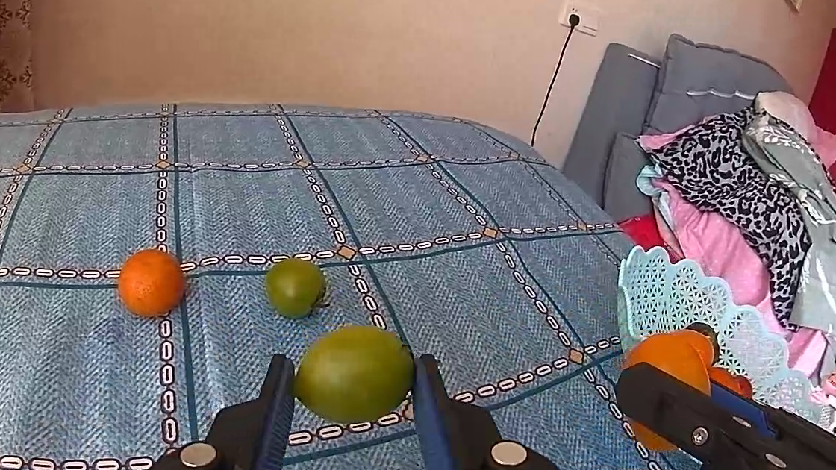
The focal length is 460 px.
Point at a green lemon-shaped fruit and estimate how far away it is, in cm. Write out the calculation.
Location: (356, 372)
Edges: (296, 373), (412, 373)
Size in the image = 412 - 296 = 116 px
Actual size: about 3.0 cm
Depth = focal length * actual size / size in the image = 460 * 3.0 / 116 = 11.9 cm
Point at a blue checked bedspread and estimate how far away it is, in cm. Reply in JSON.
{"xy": [8, 362], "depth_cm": 19.2}
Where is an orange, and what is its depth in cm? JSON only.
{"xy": [149, 278], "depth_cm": 23.5}
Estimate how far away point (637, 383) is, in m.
0.129
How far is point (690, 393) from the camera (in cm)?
11.2
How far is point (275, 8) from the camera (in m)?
1.012
